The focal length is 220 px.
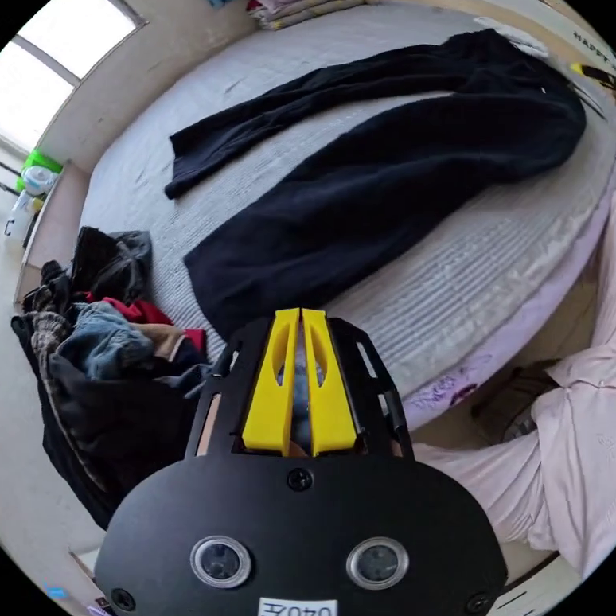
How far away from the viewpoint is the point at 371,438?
0.061m

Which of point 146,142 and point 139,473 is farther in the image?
point 146,142

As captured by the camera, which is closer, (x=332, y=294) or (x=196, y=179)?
(x=332, y=294)

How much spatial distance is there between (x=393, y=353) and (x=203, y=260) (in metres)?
0.306

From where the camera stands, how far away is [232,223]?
334 mm

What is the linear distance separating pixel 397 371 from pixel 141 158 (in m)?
1.182

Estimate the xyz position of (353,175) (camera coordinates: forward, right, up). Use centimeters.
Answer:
(29.8, 6.9, 19.8)

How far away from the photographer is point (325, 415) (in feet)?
0.227

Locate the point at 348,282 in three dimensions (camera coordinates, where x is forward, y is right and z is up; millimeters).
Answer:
(279, 51, 33)

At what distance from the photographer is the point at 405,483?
4.4 centimetres

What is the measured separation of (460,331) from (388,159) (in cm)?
27.2

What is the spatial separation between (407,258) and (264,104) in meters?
0.516

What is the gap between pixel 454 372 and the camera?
9.53 inches

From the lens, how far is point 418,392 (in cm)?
25.2

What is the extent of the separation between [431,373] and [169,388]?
31.0 centimetres

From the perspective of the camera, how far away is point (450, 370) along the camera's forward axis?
244 mm

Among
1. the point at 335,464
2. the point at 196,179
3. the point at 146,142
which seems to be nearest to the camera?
the point at 335,464

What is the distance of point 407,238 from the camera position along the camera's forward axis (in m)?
0.269

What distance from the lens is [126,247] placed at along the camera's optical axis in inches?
16.18

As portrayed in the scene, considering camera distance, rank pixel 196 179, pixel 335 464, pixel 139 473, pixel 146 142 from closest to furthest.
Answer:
pixel 335 464 < pixel 139 473 < pixel 196 179 < pixel 146 142

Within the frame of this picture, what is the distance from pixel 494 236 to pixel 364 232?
0.624 feet

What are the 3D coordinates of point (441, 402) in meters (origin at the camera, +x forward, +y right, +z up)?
(0.245, 0.171, -0.121)

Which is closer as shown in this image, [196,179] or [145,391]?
[145,391]
